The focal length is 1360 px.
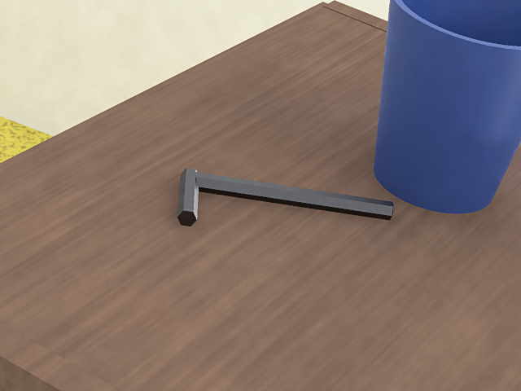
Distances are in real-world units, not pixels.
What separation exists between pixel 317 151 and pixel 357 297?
0.103 metres

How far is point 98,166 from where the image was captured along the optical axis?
1.675 feet

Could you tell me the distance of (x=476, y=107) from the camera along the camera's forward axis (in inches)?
19.58

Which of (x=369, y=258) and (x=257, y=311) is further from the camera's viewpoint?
(x=369, y=258)

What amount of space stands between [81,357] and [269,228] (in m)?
0.108

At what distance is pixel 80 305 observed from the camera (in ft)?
1.422

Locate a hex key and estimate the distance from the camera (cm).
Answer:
[272,195], 50.8 cm

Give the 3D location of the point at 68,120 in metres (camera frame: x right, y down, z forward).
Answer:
(-0.489, -0.192, 3.461)

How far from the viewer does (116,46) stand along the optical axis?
3.314 metres

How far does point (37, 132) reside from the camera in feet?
11.495

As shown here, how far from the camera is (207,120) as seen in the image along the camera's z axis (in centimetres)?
55.8

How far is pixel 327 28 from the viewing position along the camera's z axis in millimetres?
666

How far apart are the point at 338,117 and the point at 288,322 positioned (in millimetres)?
158

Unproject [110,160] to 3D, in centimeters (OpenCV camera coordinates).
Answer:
(-5.7, -1.3, 51.6)

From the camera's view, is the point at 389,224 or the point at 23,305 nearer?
the point at 23,305

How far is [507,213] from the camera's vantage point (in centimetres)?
53.7

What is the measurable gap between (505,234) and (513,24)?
8.5cm

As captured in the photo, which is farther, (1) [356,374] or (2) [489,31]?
(2) [489,31]
